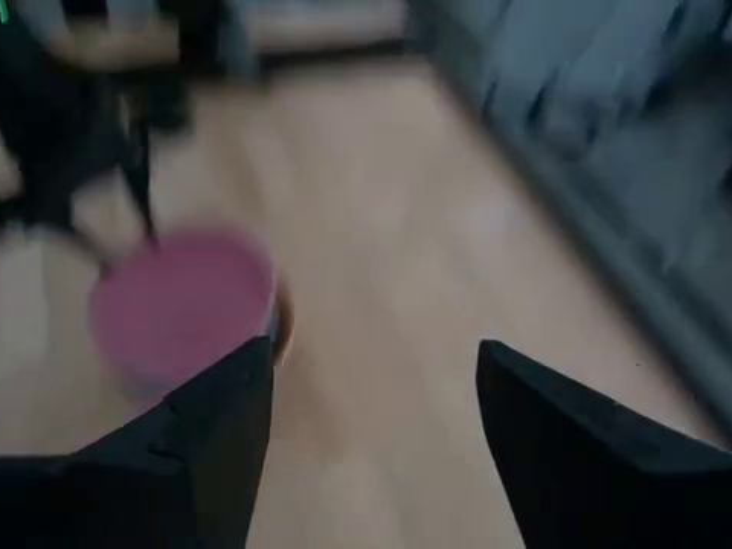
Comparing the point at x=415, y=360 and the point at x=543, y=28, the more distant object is the point at x=543, y=28.
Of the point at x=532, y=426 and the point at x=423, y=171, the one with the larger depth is the point at x=423, y=171.
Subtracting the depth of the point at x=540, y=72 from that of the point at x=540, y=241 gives -1613 mm.
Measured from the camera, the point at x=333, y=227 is 596 mm away.
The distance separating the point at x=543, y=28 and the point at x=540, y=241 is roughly 2274 mm.
